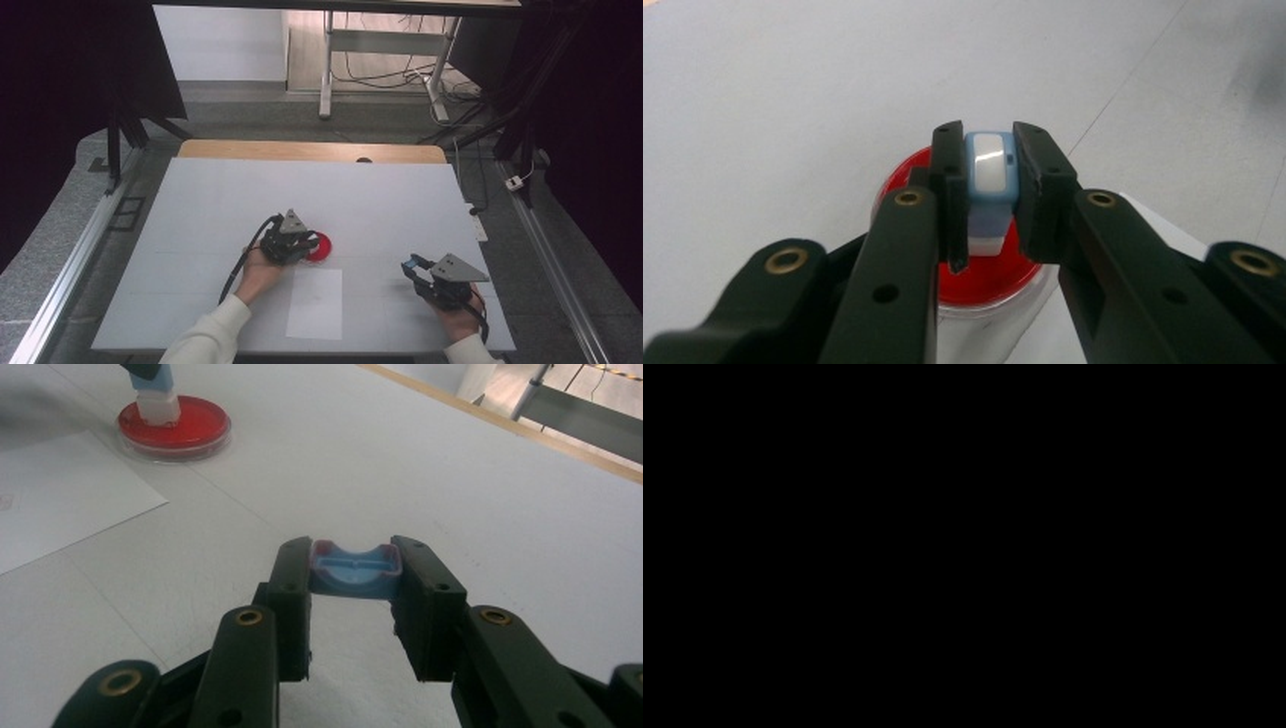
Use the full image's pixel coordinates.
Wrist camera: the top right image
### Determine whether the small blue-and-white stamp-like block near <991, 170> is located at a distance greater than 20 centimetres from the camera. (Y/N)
N

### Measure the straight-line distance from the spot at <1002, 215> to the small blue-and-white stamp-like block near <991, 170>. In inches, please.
My estimate is 0.6 inches.

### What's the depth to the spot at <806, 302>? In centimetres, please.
It's 5.3 centimetres away.

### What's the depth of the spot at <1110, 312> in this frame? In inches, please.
About 2.3 inches from the camera.

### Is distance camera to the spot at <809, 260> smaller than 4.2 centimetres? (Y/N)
N

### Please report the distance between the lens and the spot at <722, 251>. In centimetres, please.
Looks like 14.3 centimetres.

